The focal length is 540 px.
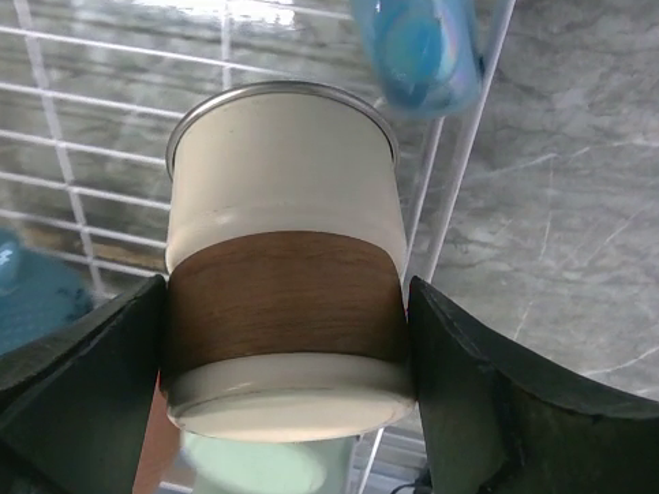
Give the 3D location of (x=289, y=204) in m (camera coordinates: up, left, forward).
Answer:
(0.010, 0.010, 0.129)

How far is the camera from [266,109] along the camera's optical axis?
14.3 cm

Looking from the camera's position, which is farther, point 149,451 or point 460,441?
point 149,451

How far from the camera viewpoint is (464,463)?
3.66 inches

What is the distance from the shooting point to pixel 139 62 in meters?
0.26

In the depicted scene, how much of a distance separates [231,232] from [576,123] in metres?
0.19

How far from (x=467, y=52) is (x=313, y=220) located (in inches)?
2.02

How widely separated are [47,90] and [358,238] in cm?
23.2

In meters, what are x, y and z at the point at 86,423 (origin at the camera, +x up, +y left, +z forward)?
(-0.031, 0.042, 0.092)

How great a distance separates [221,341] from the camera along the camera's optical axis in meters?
0.12

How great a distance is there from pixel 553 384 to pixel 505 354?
0.01 meters

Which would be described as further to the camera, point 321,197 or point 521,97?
point 521,97

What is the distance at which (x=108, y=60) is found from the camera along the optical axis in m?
0.26

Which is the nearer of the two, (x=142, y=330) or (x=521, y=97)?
(x=142, y=330)

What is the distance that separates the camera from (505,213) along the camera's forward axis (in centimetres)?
28.6

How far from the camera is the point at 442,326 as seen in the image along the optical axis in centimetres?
10.8

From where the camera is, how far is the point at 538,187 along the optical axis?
27.2 cm

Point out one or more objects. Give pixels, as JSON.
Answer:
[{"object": "brown band", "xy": [284, 296]}]
